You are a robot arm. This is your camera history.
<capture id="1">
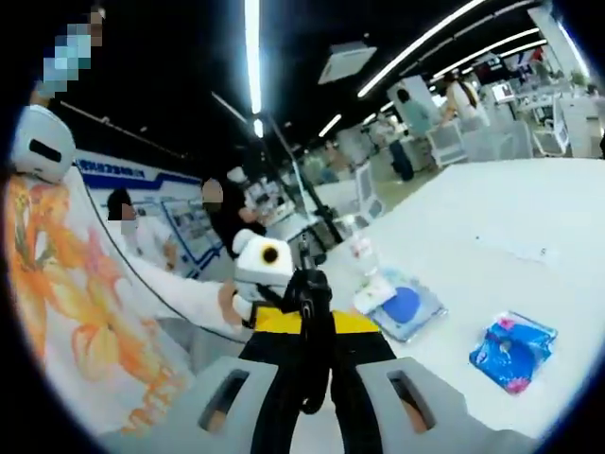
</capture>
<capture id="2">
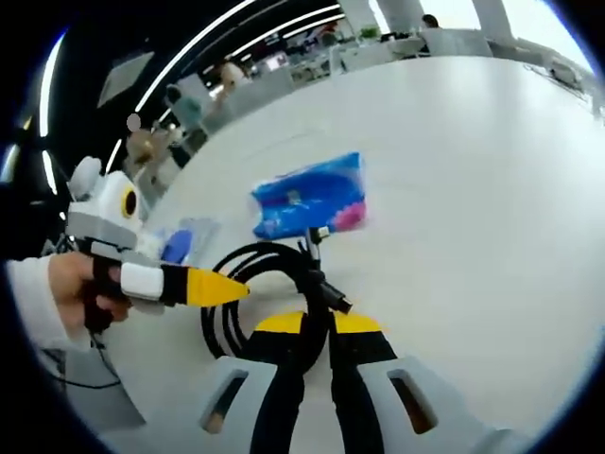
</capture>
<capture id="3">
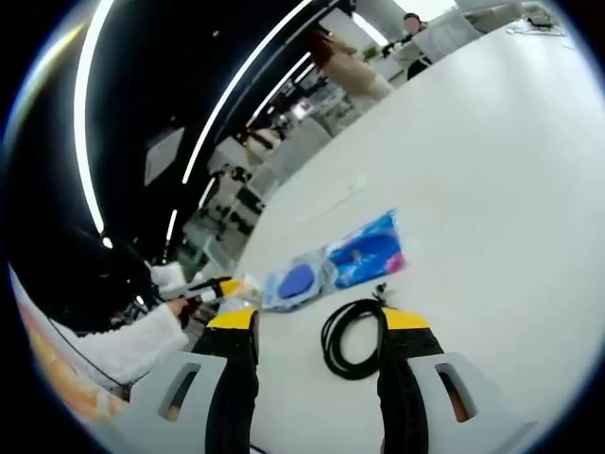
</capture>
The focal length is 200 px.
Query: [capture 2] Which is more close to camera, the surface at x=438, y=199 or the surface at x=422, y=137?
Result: The surface at x=438, y=199
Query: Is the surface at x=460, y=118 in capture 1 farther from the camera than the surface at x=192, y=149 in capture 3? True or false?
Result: False
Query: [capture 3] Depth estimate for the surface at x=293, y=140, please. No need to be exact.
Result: Around 116 centimeters
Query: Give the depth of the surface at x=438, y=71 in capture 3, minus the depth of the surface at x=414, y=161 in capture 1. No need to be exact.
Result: -307 centimeters
